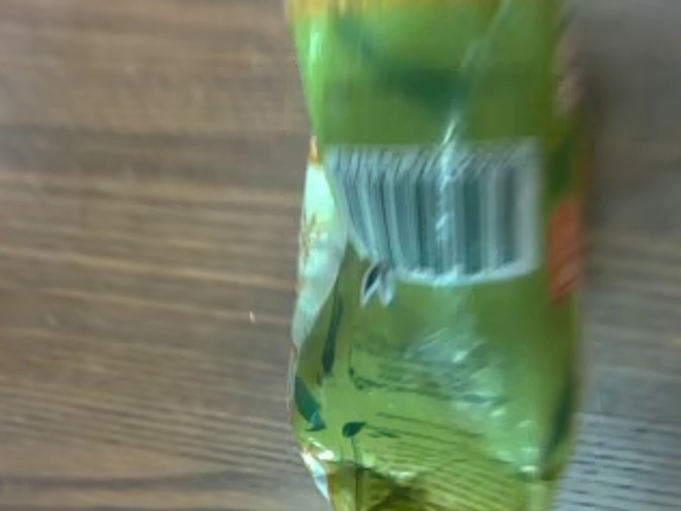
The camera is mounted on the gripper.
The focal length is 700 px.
Prompt: is the barcode near 442,201 down or up from the green packet near 434,393 in the frame
Response: up

Prompt: Does the barcode near 442,201 exceed the width that fits between gripper fingers opened to 9.2 mm?
Response: yes

